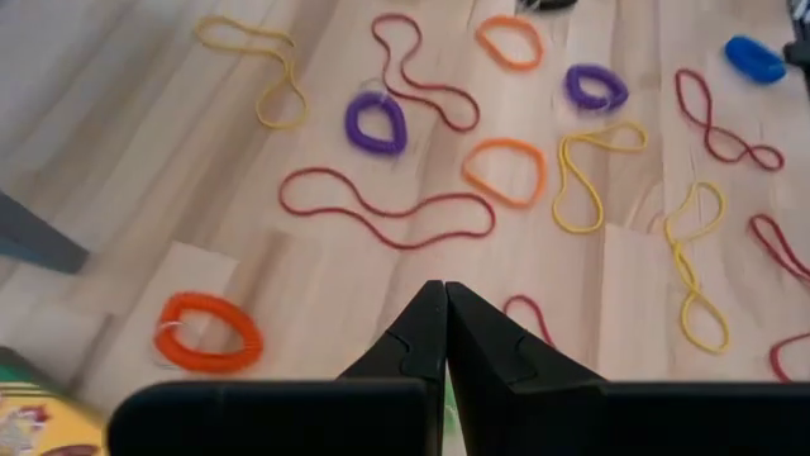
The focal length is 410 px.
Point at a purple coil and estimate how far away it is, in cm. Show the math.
Pixel: (370, 100)
Edge pixels: (344, 123), (405, 123)
Size in the image = 405 - 344 = 61 px
Real size: about 4.4 cm
Depth = focal length * real size / size in the image = 410 * 4.4 / 61 = 29.6 cm
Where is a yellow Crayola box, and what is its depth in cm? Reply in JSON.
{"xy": [46, 428], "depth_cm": 18.1}
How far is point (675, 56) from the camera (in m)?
0.387
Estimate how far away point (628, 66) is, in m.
0.372
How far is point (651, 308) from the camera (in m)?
0.275
